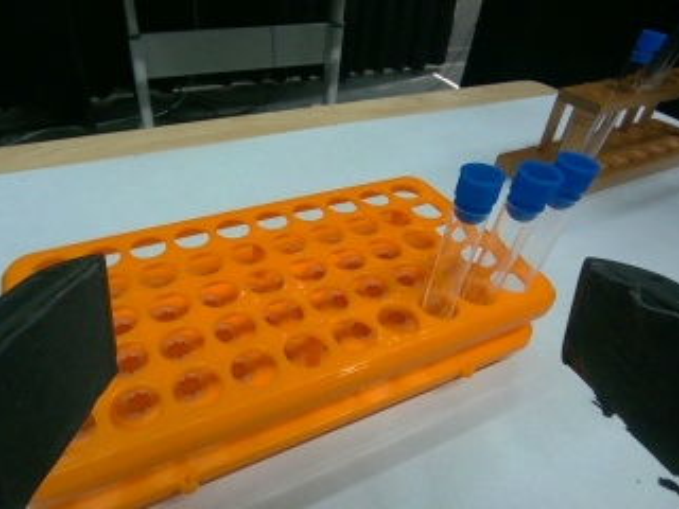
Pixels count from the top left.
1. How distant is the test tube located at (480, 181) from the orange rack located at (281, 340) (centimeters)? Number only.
9.8
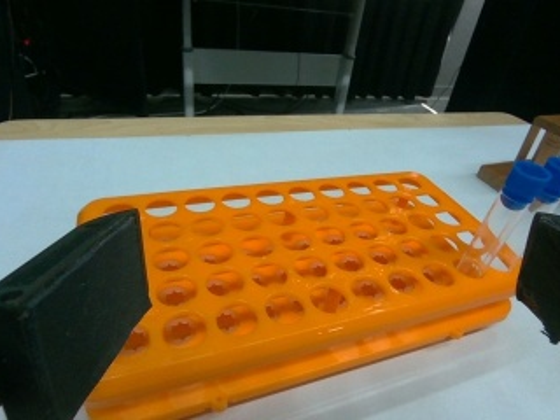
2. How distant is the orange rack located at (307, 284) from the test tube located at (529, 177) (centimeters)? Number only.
11.4
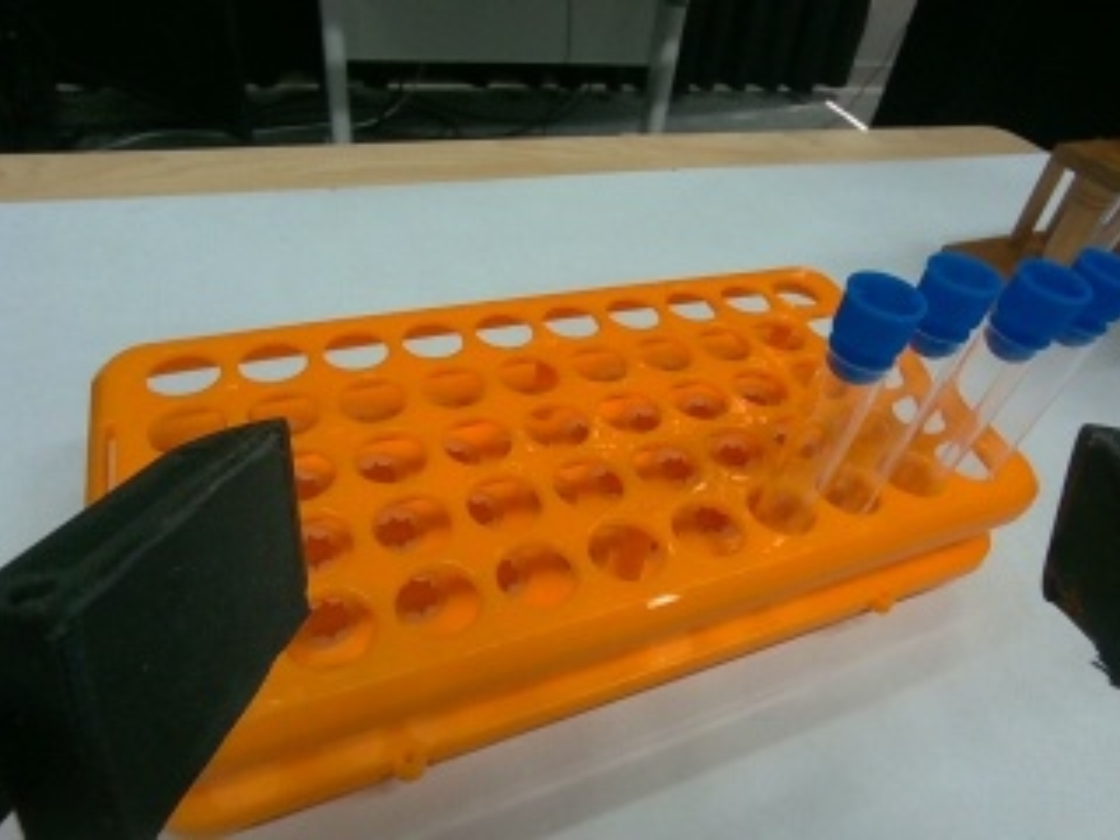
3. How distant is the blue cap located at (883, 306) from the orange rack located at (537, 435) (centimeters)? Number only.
9.7
